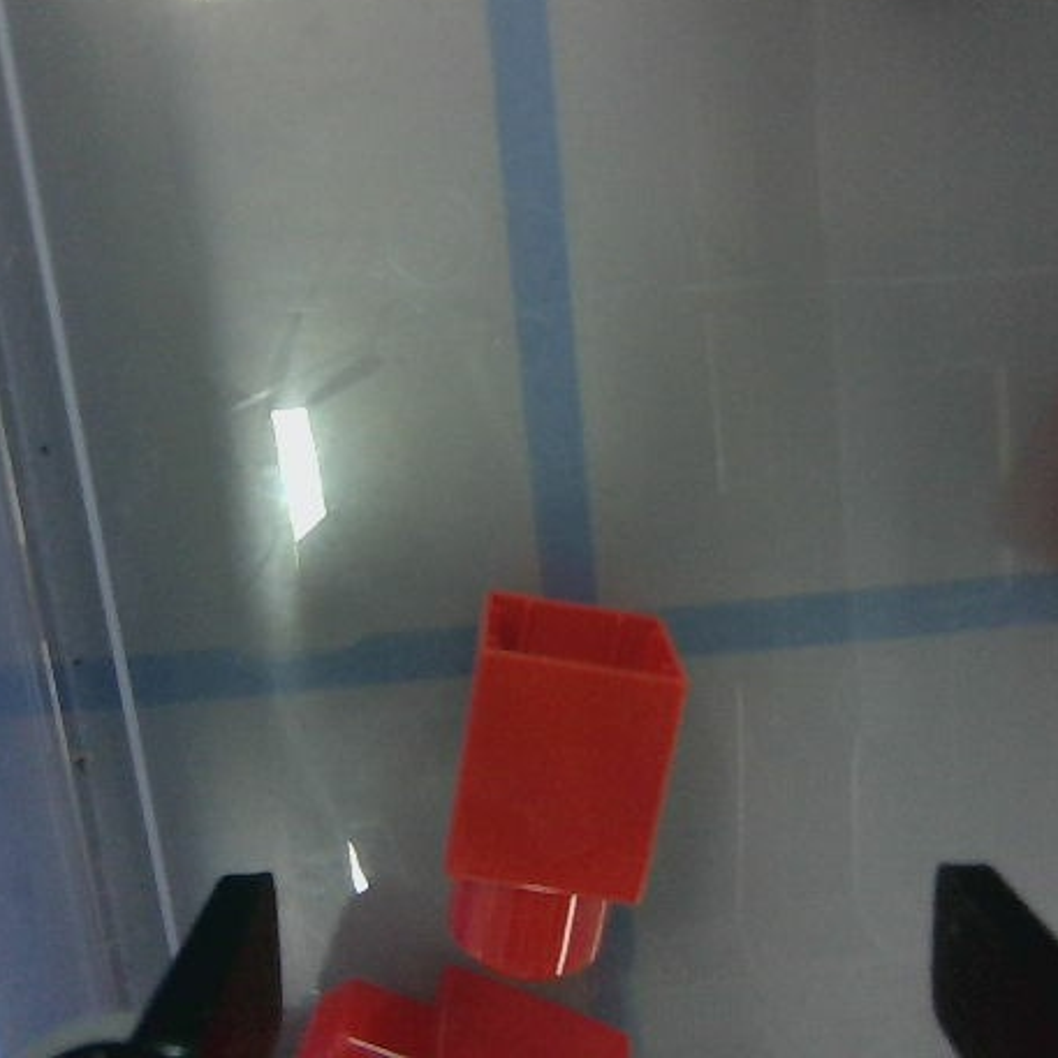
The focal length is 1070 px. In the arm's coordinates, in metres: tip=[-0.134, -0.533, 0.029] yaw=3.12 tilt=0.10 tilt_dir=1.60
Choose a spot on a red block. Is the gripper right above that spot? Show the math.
Red block: at (559, 772)
Going straight down, the gripper lands at: (595, 873)
Gap right in the image: about -0.005 m
Gap up in the image: about 0.016 m
Image right, in the arm's axes = (cos(yaw), sin(yaw)) = (cos(3.12), sin(3.12)) = (-1.000, 0.022)
Image up, in the arm's axes = (-sin(yaw), cos(yaw)) = (-0.022, -1.000)
Move = gap right * image right + gap up * image up = -0.005 * (-1.000, 0.022) + 0.016 * (-0.022, -1.000) = (0.005, -0.016) m
Target = tip + move = (-0.134, -0.533) + (0.005, -0.016) = (-0.129, -0.549) m
Distance to move = sqrt(0.005^2 + (-0.016)^2) = 0.017 m
Lined up (within 0.02 m)? 0.017 < 0.02, so yes
